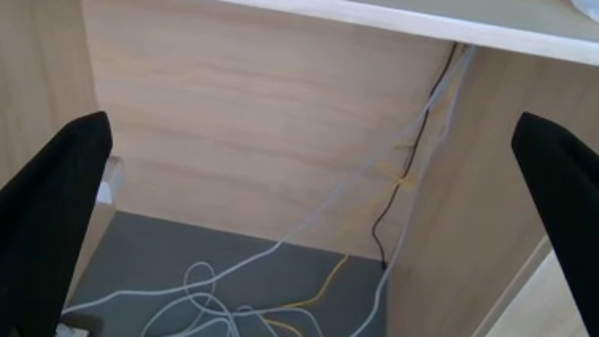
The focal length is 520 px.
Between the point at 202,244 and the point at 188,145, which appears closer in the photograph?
the point at 188,145

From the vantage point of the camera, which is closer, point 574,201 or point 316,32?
point 574,201

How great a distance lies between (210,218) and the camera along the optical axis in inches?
52.96

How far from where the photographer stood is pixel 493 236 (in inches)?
28.30

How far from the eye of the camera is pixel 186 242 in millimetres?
1337

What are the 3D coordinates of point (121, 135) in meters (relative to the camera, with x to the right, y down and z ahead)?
(-0.406, -0.074, 1.171)

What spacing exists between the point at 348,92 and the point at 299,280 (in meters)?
0.52

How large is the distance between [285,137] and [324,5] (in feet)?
2.40

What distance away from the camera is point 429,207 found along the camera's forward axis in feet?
3.40

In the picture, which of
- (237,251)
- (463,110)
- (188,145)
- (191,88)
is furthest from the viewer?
(237,251)

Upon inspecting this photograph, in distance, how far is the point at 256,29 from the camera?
95.2 centimetres

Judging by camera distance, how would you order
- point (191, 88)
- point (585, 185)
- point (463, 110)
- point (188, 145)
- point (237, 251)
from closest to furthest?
1. point (585, 185)
2. point (463, 110)
3. point (191, 88)
4. point (188, 145)
5. point (237, 251)

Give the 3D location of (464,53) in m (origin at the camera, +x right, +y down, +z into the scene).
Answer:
(0.288, -0.202, 0.915)

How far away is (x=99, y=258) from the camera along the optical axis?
4.220ft

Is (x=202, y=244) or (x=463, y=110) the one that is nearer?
(x=463, y=110)

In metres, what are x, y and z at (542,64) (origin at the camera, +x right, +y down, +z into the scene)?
(0.296, -0.128, 0.643)

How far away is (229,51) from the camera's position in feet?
3.25

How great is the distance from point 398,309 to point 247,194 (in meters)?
0.43

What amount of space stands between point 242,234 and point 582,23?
105.8 cm

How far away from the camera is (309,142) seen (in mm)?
1128

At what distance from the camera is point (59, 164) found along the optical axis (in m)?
0.10

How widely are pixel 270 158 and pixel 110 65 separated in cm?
39.4
